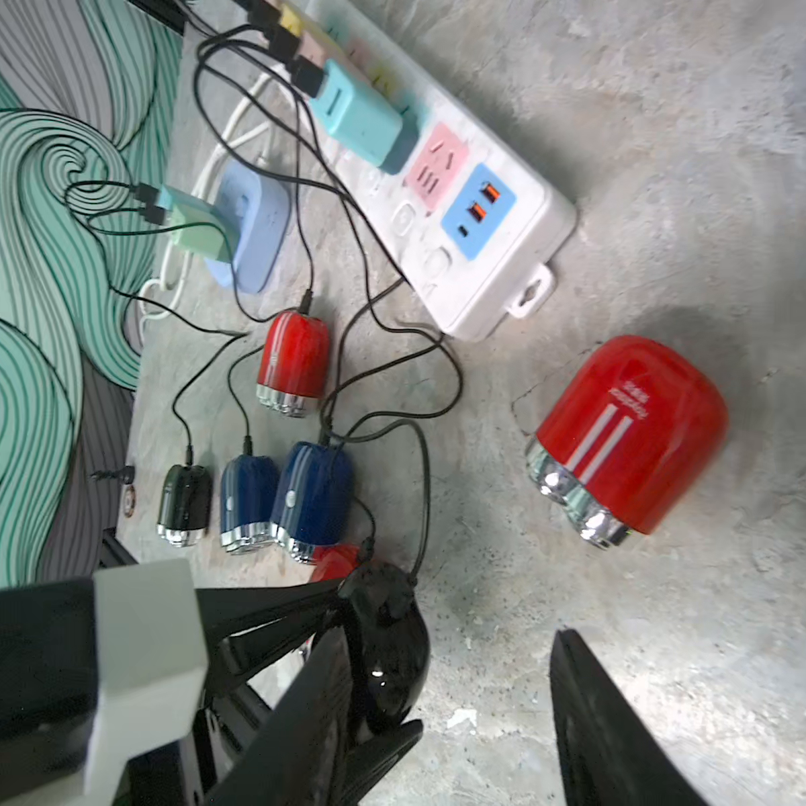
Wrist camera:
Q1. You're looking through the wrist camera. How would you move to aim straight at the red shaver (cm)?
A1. 6.6 cm right and 0.7 cm up.

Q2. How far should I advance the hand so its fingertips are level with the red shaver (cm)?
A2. Something like 7.5 cm.

